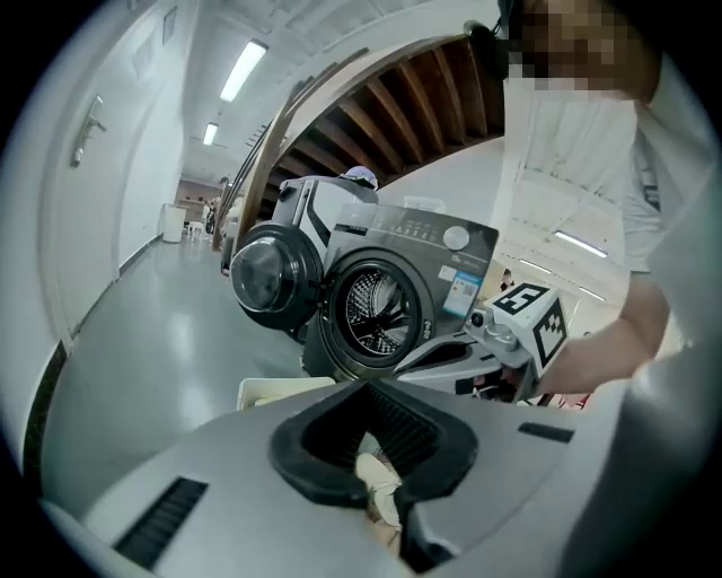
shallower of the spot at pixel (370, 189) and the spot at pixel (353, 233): the spot at pixel (353, 233)
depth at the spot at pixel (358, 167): 102.0 cm
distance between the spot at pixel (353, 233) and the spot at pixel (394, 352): 45.8 cm
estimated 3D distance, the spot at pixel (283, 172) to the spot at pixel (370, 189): 135.7 cm
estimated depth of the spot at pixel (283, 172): 166.6 cm
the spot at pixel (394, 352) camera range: 54.6 cm
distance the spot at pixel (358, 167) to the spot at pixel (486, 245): 102.9 cm
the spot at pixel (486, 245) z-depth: 37.8 cm
